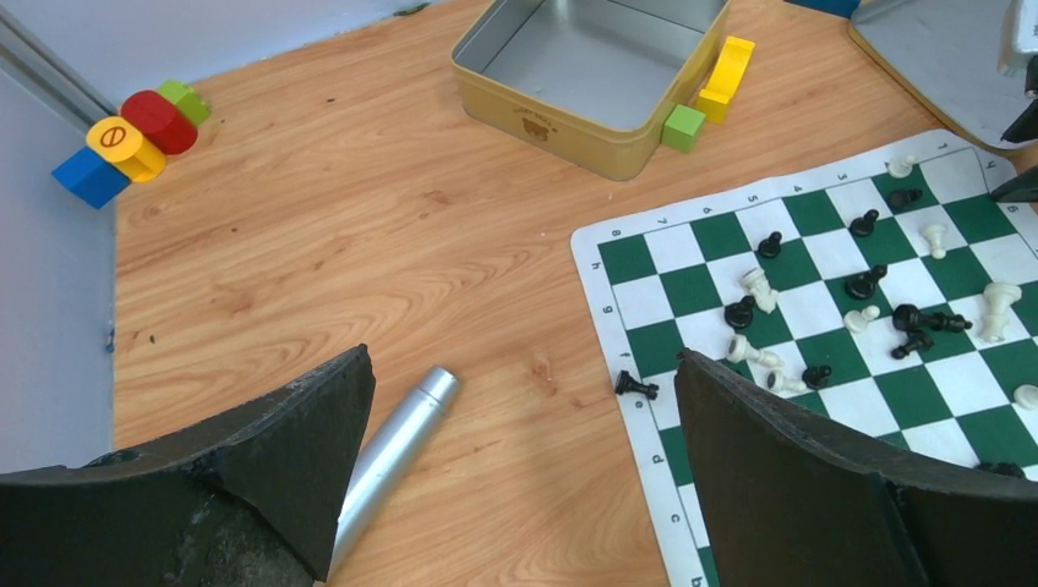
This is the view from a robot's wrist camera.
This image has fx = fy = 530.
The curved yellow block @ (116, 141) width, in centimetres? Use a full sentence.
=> The real width of the curved yellow block @ (116, 141) is roughly 3.6 centimetres.
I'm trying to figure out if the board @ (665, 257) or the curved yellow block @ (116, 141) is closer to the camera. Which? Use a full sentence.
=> The nearer to the camera, of the board @ (665, 257) and the curved yellow block @ (116, 141), is the board.
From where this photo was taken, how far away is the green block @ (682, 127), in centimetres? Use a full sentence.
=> The green block @ (682, 127) lies at roughly 42.4 centimetres from the camera.
